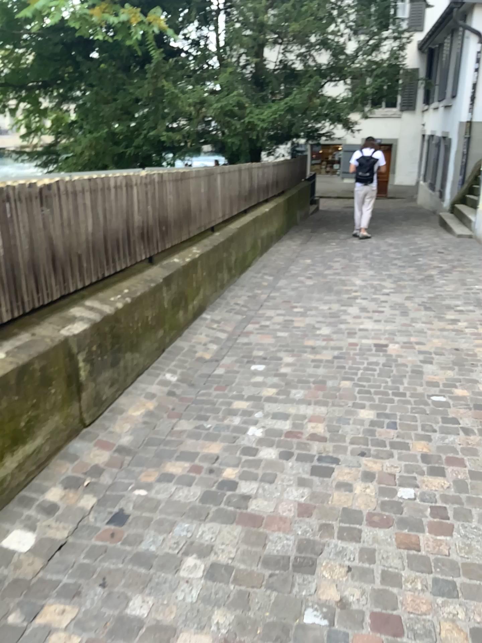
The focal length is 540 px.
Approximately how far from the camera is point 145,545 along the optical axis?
2.02m

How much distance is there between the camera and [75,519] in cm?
216

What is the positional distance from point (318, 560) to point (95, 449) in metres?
1.26

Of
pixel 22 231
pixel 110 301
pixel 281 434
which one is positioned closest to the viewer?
pixel 22 231

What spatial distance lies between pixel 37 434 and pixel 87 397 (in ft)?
1.55

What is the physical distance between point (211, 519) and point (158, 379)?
5.00 ft

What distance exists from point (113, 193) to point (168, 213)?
1.12 m

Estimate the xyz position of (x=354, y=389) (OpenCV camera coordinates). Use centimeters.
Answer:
(71, 47, 334)

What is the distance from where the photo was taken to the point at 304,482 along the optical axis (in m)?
2.39

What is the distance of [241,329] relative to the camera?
459 centimetres

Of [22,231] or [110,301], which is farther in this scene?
[110,301]

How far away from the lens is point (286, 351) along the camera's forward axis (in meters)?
4.03

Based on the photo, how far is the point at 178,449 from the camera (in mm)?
2695

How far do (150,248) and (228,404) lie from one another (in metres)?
1.47

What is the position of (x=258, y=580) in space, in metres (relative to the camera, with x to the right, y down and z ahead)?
(0.06, 0.91, 1.83)

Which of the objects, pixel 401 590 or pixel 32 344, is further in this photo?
pixel 32 344

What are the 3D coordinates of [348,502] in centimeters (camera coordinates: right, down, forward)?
(45, 78, 223)

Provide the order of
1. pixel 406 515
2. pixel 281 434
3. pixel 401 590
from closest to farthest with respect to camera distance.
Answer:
1. pixel 401 590
2. pixel 406 515
3. pixel 281 434

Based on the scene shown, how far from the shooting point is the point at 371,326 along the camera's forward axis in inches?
181

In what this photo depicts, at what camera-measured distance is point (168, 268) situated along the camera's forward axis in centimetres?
414

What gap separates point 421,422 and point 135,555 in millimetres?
1675

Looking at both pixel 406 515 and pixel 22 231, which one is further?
pixel 22 231

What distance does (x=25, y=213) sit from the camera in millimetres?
2428
